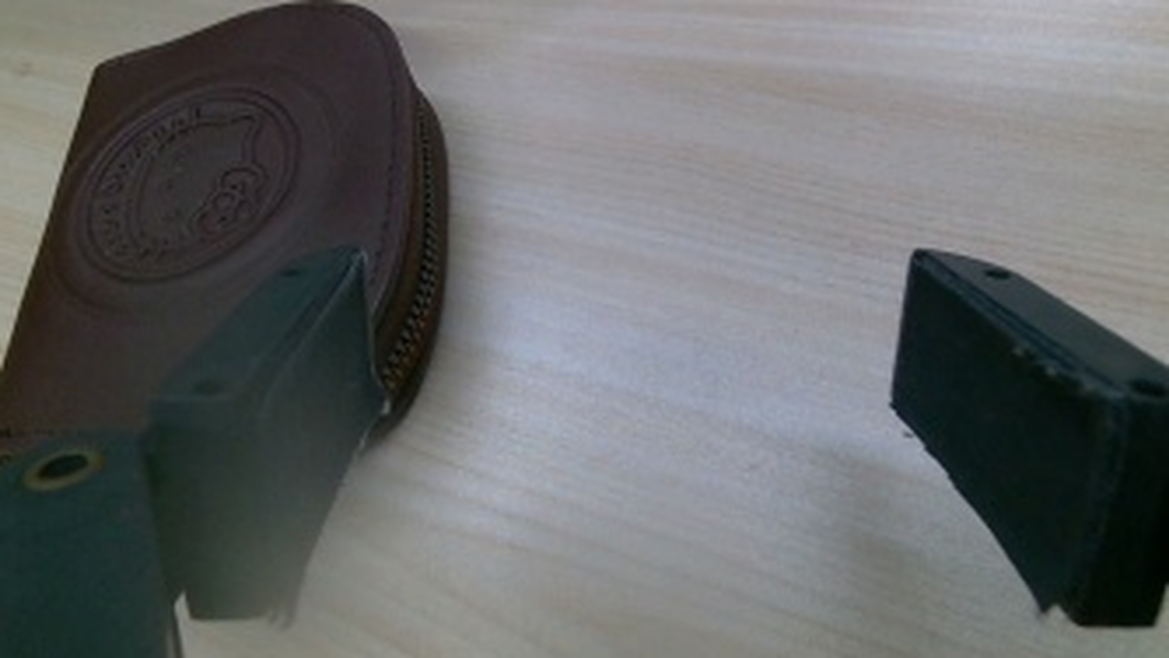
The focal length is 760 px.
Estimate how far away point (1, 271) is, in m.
0.19
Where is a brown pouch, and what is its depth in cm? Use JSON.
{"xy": [253, 155], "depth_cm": 15.6}
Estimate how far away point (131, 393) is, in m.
0.13
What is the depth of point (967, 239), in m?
0.15
